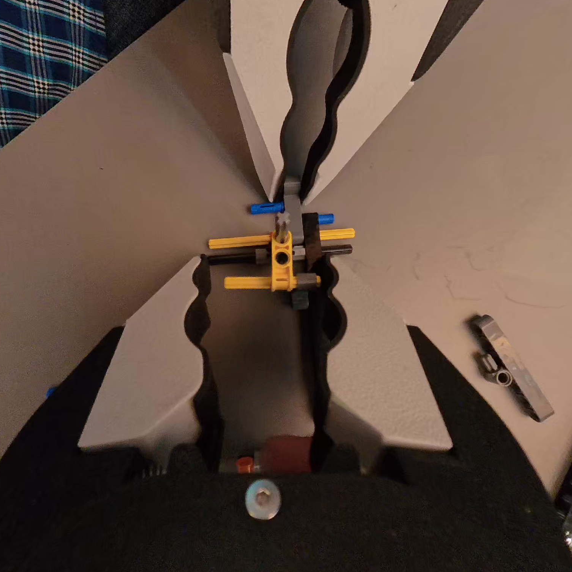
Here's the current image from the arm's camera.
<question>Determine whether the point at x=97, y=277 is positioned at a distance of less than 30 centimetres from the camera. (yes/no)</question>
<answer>Yes</answer>
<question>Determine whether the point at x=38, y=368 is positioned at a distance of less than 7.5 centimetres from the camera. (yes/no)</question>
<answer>No</answer>
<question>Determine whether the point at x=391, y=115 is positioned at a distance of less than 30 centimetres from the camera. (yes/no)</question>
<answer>Yes</answer>
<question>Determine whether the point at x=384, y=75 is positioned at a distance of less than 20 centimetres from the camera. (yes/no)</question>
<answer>Yes</answer>
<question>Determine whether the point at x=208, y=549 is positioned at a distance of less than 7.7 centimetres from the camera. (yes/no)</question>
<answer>Yes</answer>
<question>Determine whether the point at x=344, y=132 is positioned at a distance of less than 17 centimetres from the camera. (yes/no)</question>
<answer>Yes</answer>
